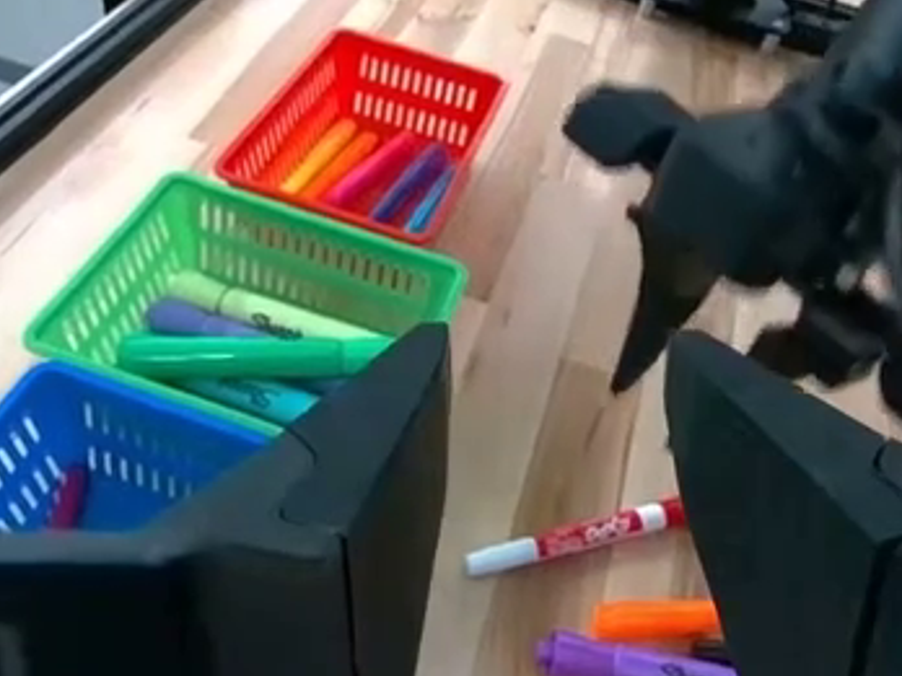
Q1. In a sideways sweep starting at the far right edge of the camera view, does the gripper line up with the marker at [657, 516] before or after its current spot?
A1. before

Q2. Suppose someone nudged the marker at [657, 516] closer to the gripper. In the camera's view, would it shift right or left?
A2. left

